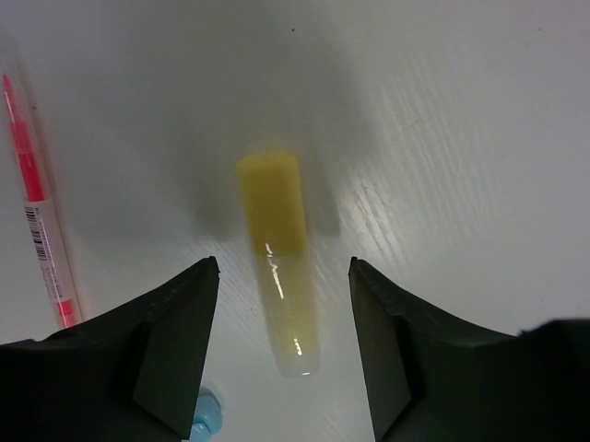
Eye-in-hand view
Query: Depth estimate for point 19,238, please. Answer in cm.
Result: around 15 cm
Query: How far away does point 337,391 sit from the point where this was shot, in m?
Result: around 0.20 m
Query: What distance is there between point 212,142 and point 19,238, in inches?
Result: around 4 in
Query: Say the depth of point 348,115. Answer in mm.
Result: around 141 mm
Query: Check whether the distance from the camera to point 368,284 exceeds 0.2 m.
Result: no
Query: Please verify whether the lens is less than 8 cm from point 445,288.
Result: no
